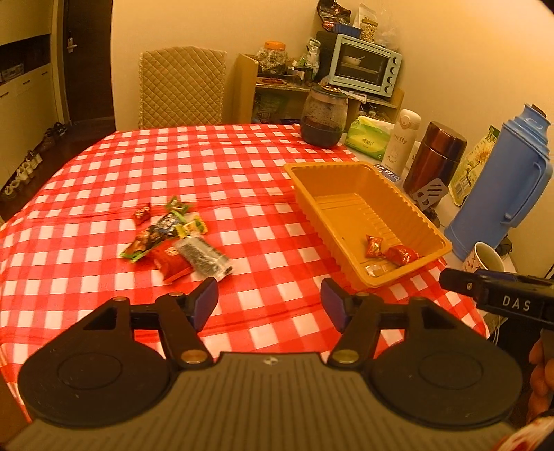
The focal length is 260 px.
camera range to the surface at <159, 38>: 103 cm
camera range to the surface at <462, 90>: 84 cm
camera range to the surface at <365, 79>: 122 cm
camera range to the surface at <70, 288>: 27 cm
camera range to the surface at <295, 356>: 6 cm
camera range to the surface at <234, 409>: 4 cm
